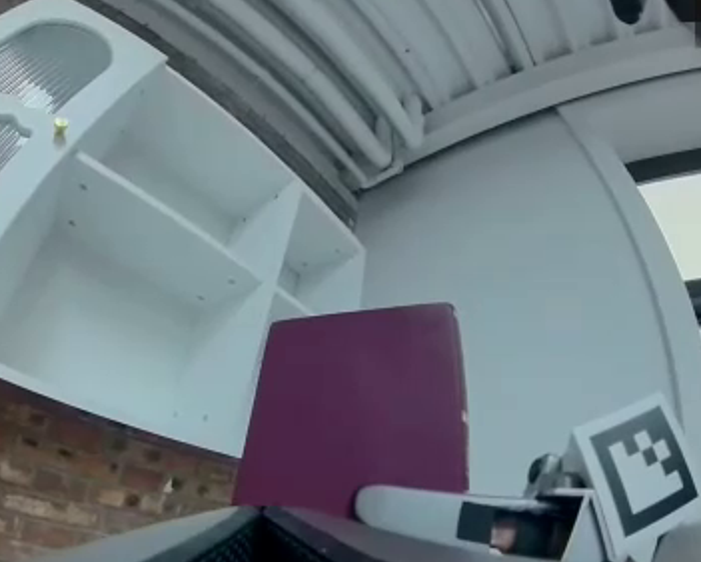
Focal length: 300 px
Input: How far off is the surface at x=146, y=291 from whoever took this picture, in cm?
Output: 57
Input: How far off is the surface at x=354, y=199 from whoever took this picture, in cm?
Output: 173
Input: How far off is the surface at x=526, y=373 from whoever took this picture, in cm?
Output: 82
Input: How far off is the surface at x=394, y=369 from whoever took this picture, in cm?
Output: 22
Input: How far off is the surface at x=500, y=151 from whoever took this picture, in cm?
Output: 138
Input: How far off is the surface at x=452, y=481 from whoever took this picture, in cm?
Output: 15
